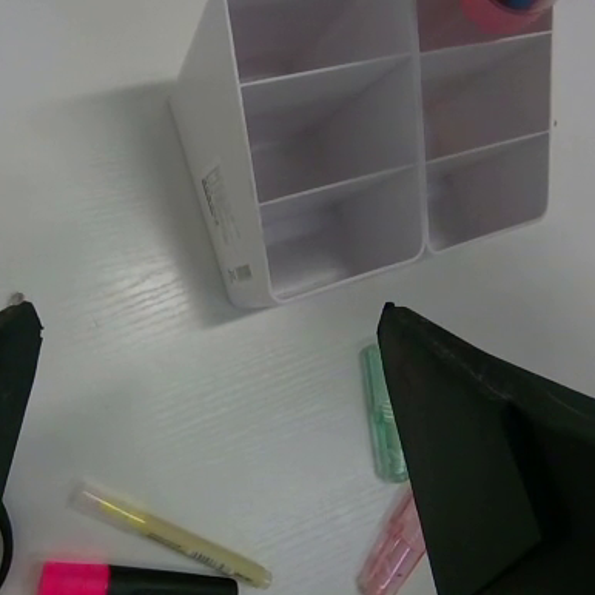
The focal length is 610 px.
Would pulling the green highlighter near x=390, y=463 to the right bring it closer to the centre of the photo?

no

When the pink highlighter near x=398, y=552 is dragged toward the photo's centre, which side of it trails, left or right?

right

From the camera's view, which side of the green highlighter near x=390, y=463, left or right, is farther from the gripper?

right

